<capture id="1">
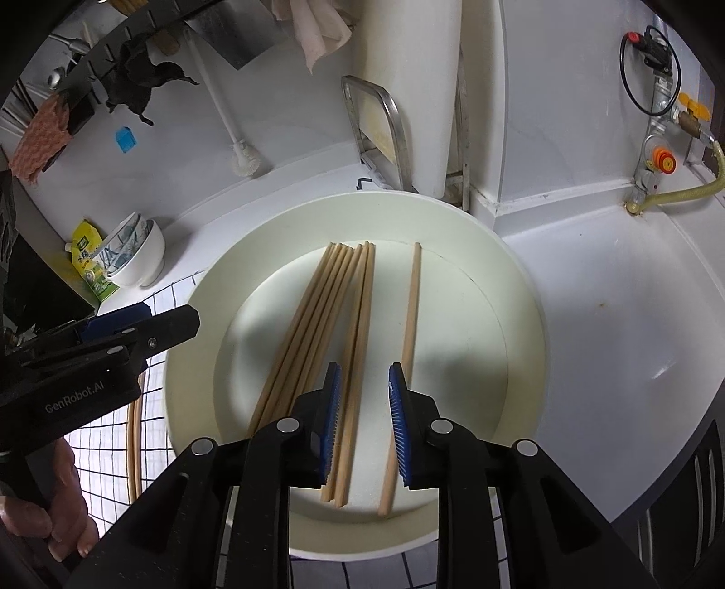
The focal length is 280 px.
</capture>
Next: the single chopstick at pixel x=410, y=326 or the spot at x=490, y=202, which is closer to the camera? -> the single chopstick at pixel x=410, y=326
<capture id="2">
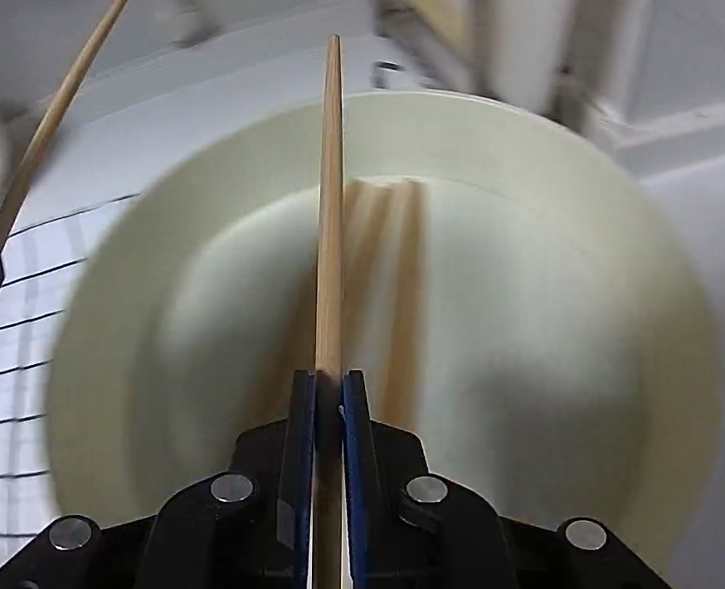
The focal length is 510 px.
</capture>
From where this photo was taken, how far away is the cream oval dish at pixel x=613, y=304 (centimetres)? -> 24.2 cm
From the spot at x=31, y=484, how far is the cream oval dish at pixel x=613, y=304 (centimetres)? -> 34.5 cm
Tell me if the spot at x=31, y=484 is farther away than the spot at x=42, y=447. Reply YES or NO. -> YES
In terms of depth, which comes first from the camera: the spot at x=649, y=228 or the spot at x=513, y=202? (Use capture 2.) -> the spot at x=649, y=228
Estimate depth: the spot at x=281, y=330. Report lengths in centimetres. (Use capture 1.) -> 25.3 cm
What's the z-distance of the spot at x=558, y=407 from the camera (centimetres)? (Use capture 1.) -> 18.1 cm
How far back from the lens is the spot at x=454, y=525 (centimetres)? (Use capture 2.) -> 7.2 cm
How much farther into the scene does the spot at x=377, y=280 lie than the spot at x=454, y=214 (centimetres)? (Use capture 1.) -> 4.5 cm
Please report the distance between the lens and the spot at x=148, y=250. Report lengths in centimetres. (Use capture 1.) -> 35.1 cm
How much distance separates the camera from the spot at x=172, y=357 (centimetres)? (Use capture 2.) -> 25.8 cm
